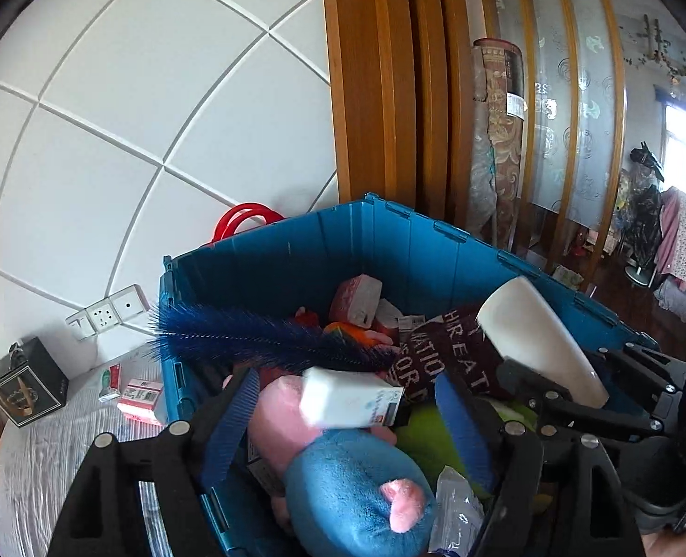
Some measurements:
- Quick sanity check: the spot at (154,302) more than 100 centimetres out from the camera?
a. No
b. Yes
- a.
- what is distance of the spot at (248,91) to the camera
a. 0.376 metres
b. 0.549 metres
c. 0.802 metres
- b.
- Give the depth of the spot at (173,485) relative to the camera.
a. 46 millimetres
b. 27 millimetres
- a.
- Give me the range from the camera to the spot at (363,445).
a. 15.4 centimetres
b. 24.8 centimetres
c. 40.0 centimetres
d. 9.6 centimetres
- a.
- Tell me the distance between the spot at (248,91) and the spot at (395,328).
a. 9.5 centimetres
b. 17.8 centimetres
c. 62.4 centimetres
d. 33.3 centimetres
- c.
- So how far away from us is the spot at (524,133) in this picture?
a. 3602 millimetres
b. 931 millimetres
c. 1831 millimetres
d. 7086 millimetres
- b.
